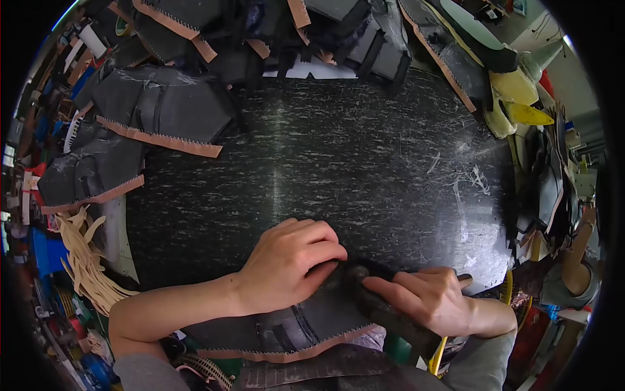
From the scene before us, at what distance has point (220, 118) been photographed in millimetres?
225

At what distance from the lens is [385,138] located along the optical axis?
0.805 feet

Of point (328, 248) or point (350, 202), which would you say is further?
point (350, 202)

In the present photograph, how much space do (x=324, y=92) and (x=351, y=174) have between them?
12.1cm

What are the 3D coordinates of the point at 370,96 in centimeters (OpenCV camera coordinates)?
(9.0, -14.9, 24.8)

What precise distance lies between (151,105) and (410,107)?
0.376 metres

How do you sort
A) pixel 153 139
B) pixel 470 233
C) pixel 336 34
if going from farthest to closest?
1. pixel 470 233
2. pixel 153 139
3. pixel 336 34

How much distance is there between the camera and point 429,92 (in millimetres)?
249

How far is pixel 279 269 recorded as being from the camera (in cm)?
16.8

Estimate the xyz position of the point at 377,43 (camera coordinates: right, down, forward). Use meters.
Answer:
(0.101, -0.226, 0.209)

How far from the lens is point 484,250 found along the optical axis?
24.1cm

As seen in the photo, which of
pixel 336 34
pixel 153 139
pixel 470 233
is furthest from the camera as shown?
pixel 470 233

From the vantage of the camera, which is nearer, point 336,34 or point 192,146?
point 336,34

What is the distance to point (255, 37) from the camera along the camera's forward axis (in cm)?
17.2

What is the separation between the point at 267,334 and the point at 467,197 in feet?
1.140

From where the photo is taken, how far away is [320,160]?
0.244m

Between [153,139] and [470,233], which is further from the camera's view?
[470,233]

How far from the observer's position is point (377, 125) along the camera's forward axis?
247 mm

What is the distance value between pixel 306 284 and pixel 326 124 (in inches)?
7.57

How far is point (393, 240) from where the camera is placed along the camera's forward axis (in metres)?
0.241

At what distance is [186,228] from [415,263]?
32.1 cm

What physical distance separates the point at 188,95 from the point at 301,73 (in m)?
0.165

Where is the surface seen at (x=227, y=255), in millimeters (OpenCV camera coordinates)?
(-104, 71, 240)
